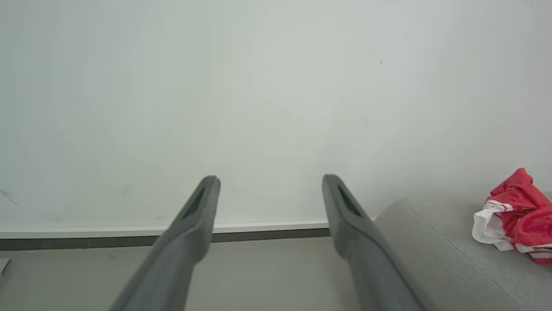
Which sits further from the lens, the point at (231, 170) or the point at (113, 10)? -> the point at (231, 170)
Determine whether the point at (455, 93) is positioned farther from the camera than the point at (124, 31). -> yes
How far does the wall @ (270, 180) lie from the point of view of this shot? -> about 73.8 centimeters
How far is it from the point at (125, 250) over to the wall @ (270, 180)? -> about 45.3 centimeters
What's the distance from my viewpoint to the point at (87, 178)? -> about 58.1 centimeters
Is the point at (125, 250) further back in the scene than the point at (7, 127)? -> yes
